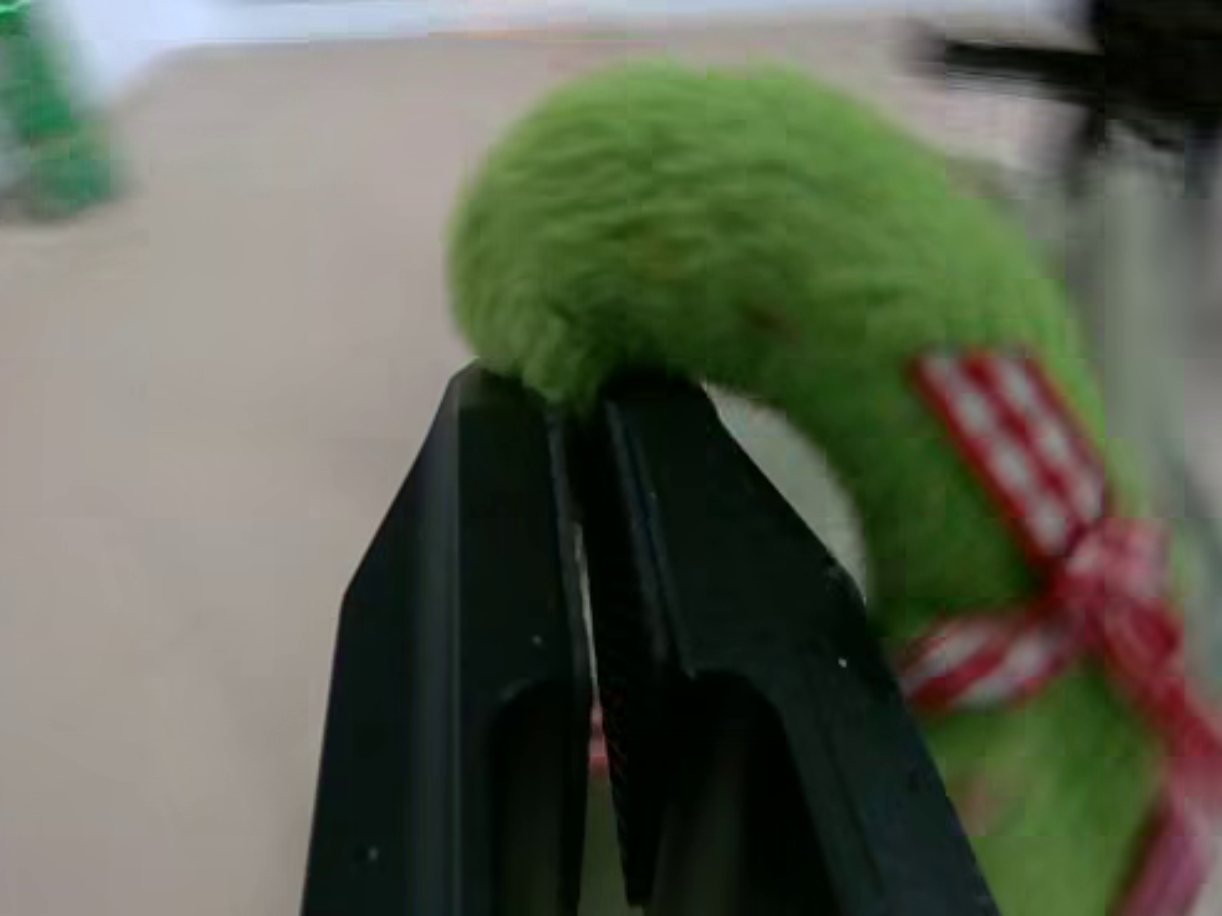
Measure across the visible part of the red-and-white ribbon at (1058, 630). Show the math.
Actual size ≈ 2.0 cm
Edge pixels: (950, 709), (1164, 554)
Size in the image = √((1164 - 950)² + (709 - 554)²) = 264 px
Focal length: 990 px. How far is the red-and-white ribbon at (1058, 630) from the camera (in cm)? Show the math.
Depth = focal length × actual size / size in the image = 990 × 2.0 / 264 = 7.5 cm
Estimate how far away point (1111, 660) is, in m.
0.07
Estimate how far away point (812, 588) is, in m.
0.06
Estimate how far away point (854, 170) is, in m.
0.08
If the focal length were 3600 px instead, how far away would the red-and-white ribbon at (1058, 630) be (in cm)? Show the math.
Depth = focal length × actual size / size in the image = 3600 × 2.0 / 264 = 27.3 cm
